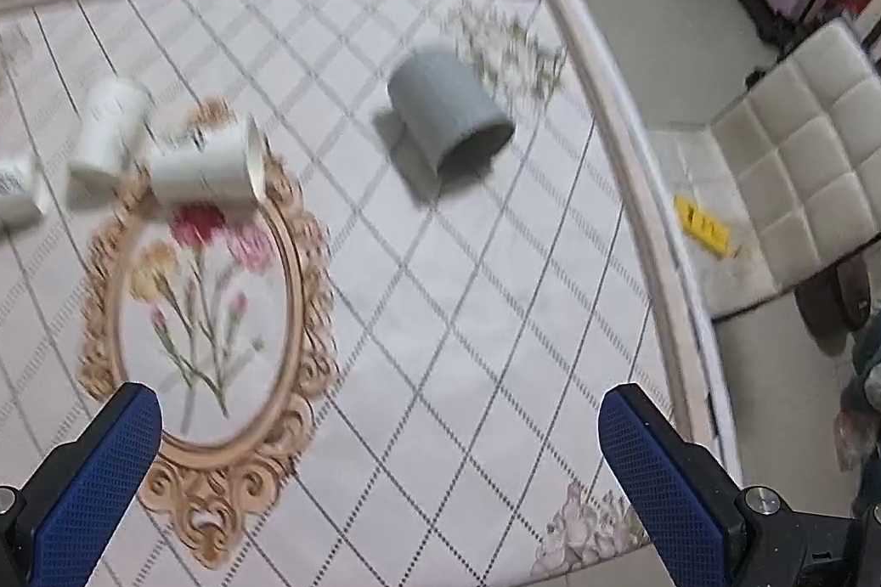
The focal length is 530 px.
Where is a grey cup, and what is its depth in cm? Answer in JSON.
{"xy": [437, 95], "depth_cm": 43.6}
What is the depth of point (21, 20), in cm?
52.1
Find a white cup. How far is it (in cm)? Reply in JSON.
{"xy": [117, 103], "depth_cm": 41.0}
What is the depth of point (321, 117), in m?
0.500
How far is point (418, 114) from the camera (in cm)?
45.0
